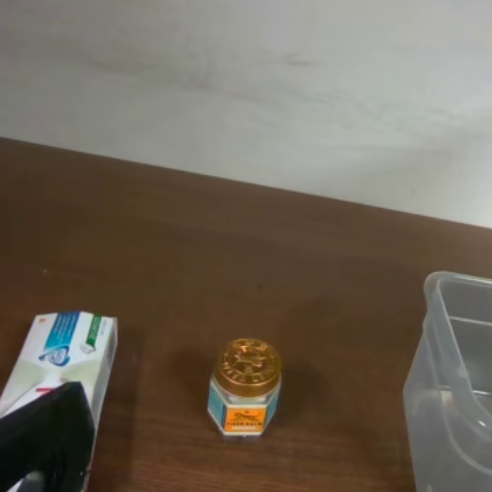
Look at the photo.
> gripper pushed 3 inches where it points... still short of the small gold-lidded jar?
yep
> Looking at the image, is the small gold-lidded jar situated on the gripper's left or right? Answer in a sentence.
To grasp the small gold-lidded jar, the jaws have to slide left.
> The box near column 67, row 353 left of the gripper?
yep
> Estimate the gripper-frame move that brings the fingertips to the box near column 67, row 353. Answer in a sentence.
In the end effector's frame, the offset from the fingertips to the box near column 67, row 353 is 5.8 inches left, 4.1 inches down and 5.6 inches forward.
